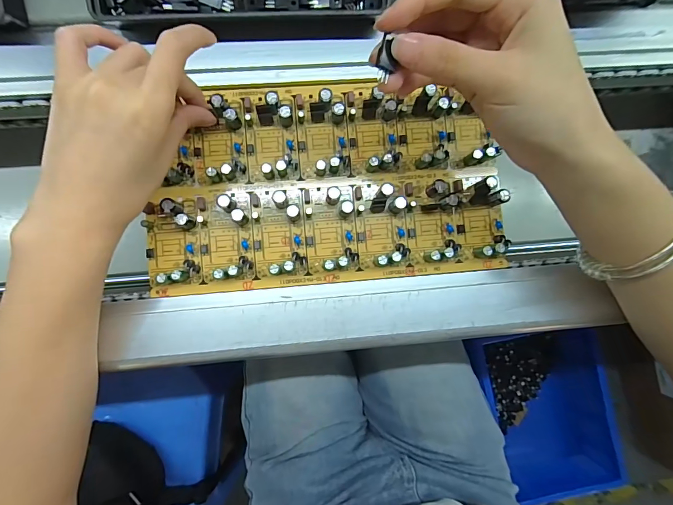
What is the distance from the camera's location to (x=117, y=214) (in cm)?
21.5

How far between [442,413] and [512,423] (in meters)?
0.763

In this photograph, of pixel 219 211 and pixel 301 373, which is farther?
pixel 301 373

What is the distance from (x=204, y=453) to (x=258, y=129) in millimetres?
481

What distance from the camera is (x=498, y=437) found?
0.496 metres

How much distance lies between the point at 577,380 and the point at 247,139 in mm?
1117

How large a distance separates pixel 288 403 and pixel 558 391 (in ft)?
3.190

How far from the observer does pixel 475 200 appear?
0.282 metres

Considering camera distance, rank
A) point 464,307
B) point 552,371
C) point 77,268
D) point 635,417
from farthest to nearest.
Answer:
point 552,371 → point 635,417 → point 464,307 → point 77,268

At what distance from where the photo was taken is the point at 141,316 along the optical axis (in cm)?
26.3

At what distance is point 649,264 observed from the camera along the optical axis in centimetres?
21.1

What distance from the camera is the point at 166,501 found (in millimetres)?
505

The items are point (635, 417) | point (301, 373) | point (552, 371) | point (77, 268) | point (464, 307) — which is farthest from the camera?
point (552, 371)

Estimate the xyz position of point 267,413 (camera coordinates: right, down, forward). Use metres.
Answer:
(-0.079, 0.186, 0.432)

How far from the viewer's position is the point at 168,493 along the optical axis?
510 mm

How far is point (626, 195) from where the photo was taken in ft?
0.640

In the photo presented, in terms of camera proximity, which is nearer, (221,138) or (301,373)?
(221,138)

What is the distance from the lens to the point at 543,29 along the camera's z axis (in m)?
0.167

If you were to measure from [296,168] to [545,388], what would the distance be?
112.4 cm

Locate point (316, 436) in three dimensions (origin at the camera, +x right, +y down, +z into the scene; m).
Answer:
(-0.023, 0.215, 0.435)

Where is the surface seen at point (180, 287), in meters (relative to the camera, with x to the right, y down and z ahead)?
(-0.113, 0.025, 0.271)

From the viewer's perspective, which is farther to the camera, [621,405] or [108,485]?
[621,405]

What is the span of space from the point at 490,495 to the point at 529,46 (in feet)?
1.540
